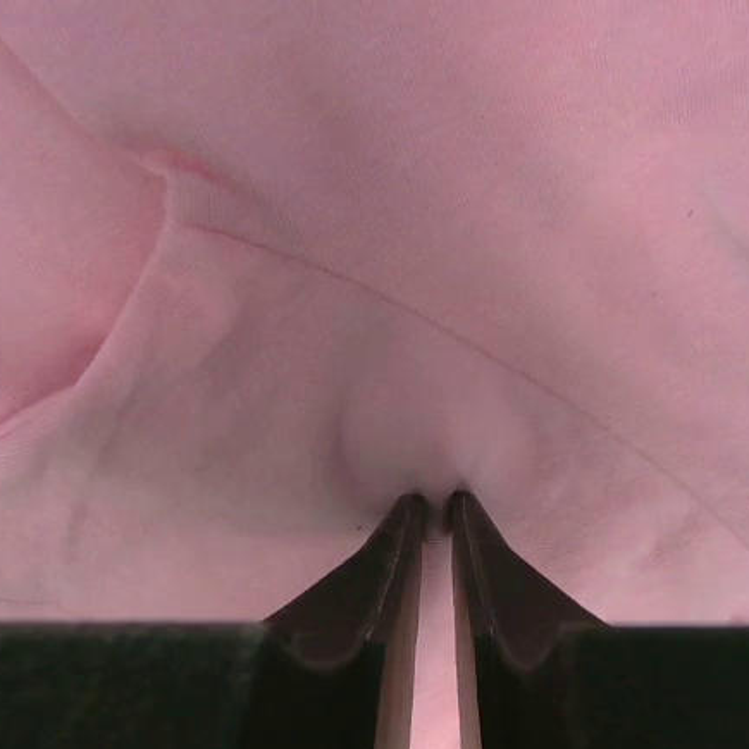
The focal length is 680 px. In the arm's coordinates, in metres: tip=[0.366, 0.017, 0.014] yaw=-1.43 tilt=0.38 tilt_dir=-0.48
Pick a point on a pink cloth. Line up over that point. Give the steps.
Pink cloth: pixel (253, 271)
Where the gripper would land: (434, 502)
Error right in the image ~ -0.032 m
Error up in the image ~ 0.055 m
Image right, in the arm's axes = (cos(yaw), sin(yaw)) = (cos(-1.43), sin(-1.43)) = (0.140, -0.990)
Image up, in the arm's axes = (-sin(yaw), cos(yaw)) = (0.990, 0.140)
Move = error right * image right + error up * image up = -0.032 * (0.140, -0.990) + 0.055 * (0.990, 0.140) = (0.050, 0.039) m
New position = tip + move = (0.366, 0.017) + (0.050, 0.039) = (0.416, 0.056) m
Length of the move = sqrt(0.050**2 + 0.039**2) = 0.063 m
Lined up already (within 0.02 m)? 0.063 >= 0.02, so no
